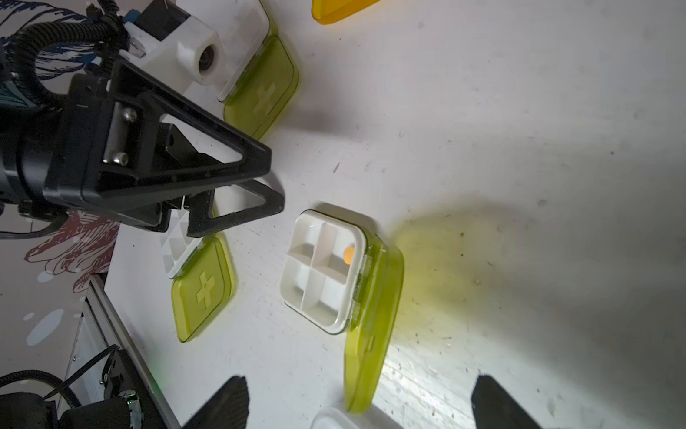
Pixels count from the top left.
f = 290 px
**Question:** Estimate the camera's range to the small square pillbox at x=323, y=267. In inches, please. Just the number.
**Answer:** 8.4

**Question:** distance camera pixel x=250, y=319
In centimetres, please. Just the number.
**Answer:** 26.4

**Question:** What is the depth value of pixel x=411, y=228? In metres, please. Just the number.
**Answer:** 0.180

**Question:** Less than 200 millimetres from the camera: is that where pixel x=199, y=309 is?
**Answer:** No

